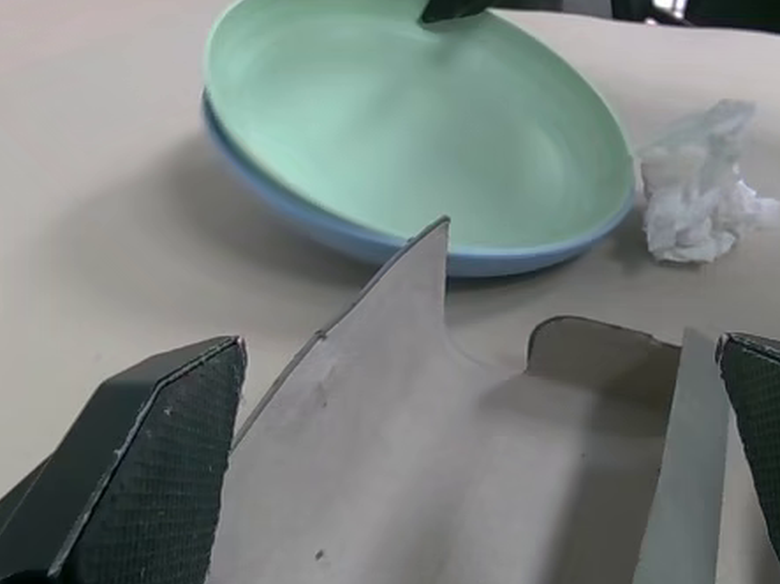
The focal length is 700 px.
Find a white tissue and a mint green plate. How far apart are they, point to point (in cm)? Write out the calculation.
White tissue: at (701, 206), depth ≈ 27.8 cm
Mint green plate: at (397, 124), depth ≈ 31.9 cm
Gap across the image ≈ 13.2 cm
Depth gap = 31.9 - 27.8 = 4.1 cm
Straight-line distance = √(gap across the image² + depth gap²) = √(13.2² + 4.1²) = 13.8 cm
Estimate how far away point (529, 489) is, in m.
0.185
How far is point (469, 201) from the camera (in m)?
0.301
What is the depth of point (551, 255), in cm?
25.7
